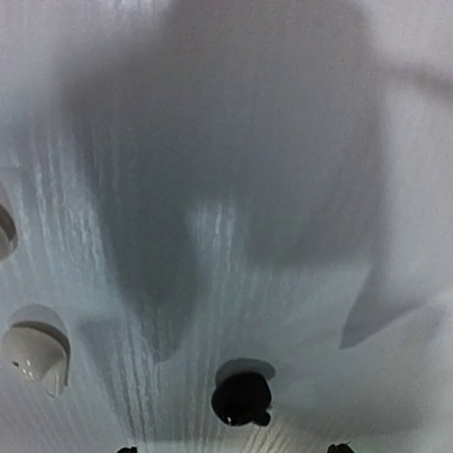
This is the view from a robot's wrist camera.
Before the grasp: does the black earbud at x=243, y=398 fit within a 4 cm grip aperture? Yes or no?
Yes
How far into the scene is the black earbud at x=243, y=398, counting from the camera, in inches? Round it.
4
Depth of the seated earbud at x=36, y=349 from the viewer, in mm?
93
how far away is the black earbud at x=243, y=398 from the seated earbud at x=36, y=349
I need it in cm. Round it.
6
